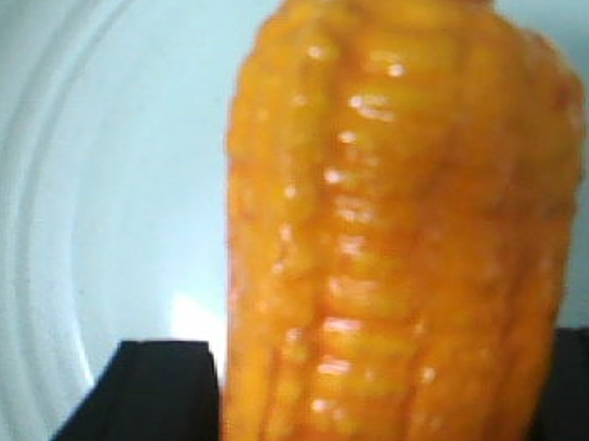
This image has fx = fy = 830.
The camera sees the corn @ (x=394, y=294) at a depth of eight centimetres.
The z-distance from the camera to the plate @ (x=22, y=122) is nineteen centimetres.
Pixel (x=128, y=416) has a depth from the camera of ten centimetres.
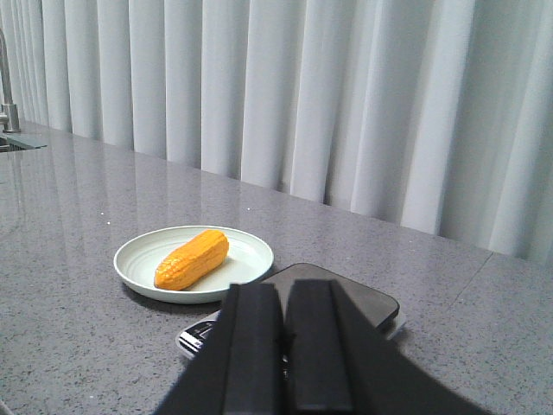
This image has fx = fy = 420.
The camera sees pixel (x=107, y=199) at a depth of eighty-one centimetres.
The z-distance from the camera to pixel (x=367, y=127) is seventy-nine centimetres.
Pixel (x=244, y=378) has a depth from the camera of seven centimetres.
